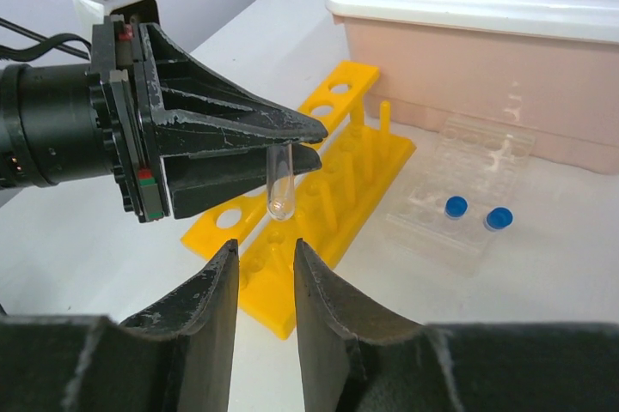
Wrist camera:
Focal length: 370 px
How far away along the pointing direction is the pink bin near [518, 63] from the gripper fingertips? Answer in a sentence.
The pink bin lies ahead of the gripper tips, along the gripper axis, by 170 mm.
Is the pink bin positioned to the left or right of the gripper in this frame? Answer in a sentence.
Relative to my fingers, the pink bin is on my right.
